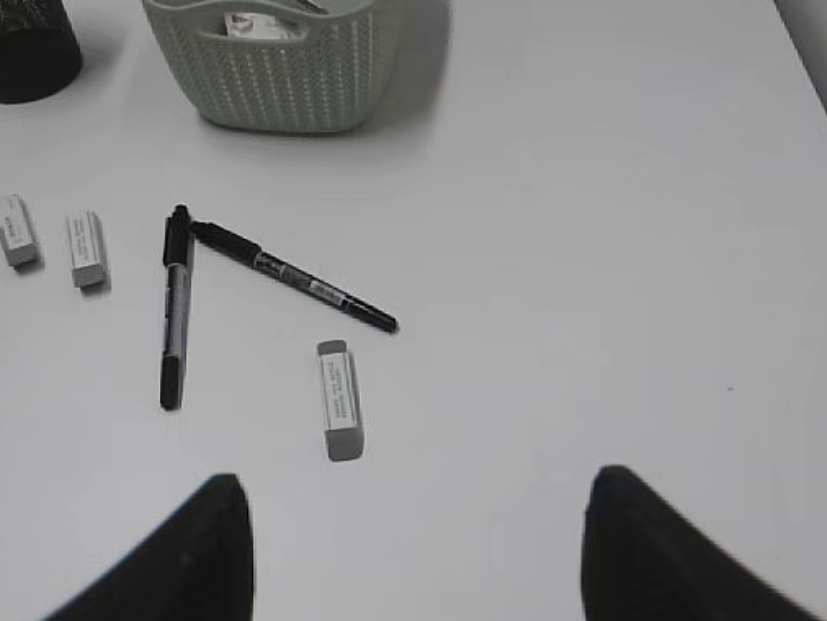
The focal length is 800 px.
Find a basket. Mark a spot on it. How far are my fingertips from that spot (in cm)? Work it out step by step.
Where the fingertips would meet: pixel (421, 530), depth ≈ 12.1 cm
Basket: pixel (319, 82), depth ≈ 48.1 cm
Forward = object depth - fingertip depth = 48.1 - 12.1 = 36.0 cm
Right of the fingertips ≈ -6.5 cm
Down from the fingertips ≈ -19.3 cm
Total distance = √(forward² + right² + down²) = √(36.0² + (-6.5)² + (-19.3)²) = 41.4 cm
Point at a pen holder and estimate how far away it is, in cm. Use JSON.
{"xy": [13, 48], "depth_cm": 52.4}
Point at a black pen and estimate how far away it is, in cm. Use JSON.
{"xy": [214, 236], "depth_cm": 46.2}
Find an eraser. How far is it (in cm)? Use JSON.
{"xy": [345, 428], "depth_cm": 38.2}
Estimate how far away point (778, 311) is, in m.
0.435
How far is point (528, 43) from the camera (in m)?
0.582
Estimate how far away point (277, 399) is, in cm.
40.4
